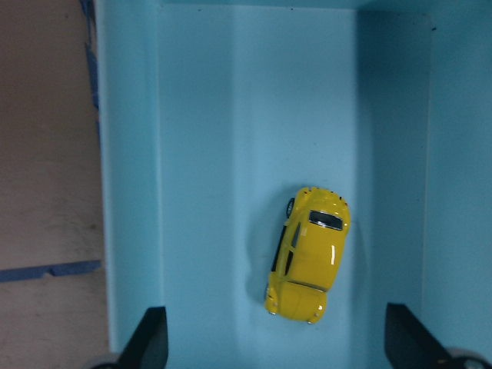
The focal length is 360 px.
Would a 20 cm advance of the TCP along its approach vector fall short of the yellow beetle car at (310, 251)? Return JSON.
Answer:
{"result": false}
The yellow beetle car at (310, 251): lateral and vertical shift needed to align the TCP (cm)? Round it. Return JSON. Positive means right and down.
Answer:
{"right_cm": 3, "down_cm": 0}
